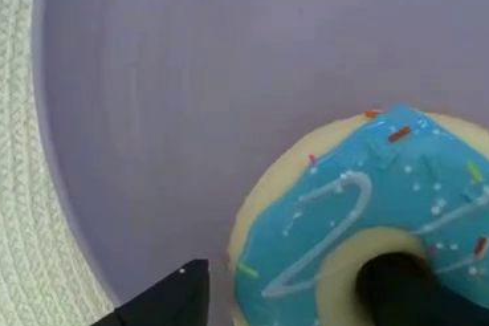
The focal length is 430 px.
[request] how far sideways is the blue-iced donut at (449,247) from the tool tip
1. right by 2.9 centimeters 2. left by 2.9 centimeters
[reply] 1
